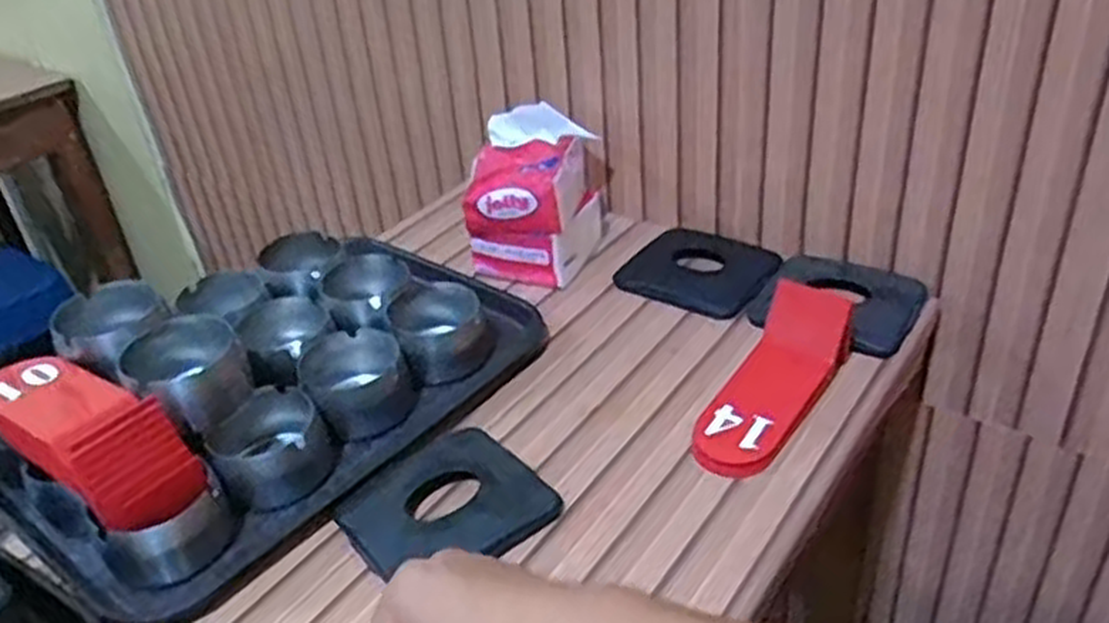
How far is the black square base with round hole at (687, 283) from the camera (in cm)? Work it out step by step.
Edge pixels: (613, 283), (782, 260)
True size ≈ 15.8 cm
Size in the image = √((782 − 613)² + (283 − 260)²) = 171 px
Focal length ≈ 900 px
Distance = focal length × true size / size in the image = 900 × 15.8 / 171 = 83.2 cm
